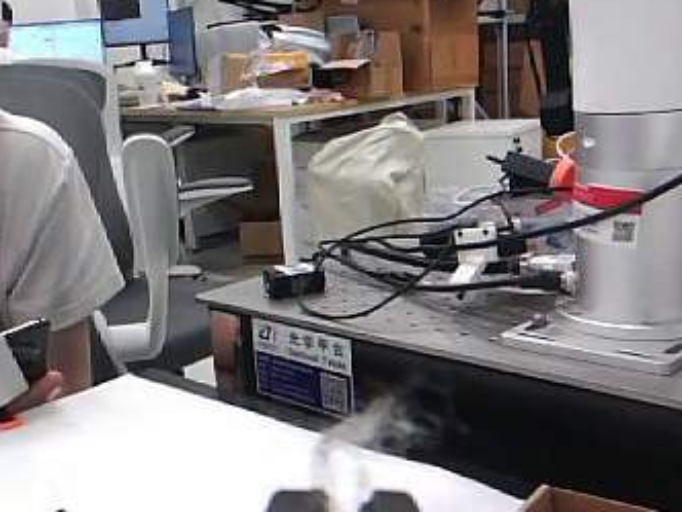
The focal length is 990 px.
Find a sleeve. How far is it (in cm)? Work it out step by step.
Location: (66, 276)
Opposite edges: (13, 265), (103, 229)
Size in pixels = √((103 − 13)² + (265 − 229)²) = 97 px
True size ≈ 10.6 cm
Depth = focal length × true size / size in pixels = 990 × 10.6 / 97 = 108.2 cm
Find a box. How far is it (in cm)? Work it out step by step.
Location: (368, 79)
Opposite edges: (325, 64), (403, 64)
Size in pixels = 403 − 325 = 78 px
True size ≈ 25.0 cm
Depth = focal length × true size / size in pixels = 990 × 25.0 / 78 = 317.3 cm
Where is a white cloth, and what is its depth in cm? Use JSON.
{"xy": [11, 245], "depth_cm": 101.9}
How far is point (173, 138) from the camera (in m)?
3.29
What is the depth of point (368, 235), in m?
0.95
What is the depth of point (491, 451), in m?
0.68
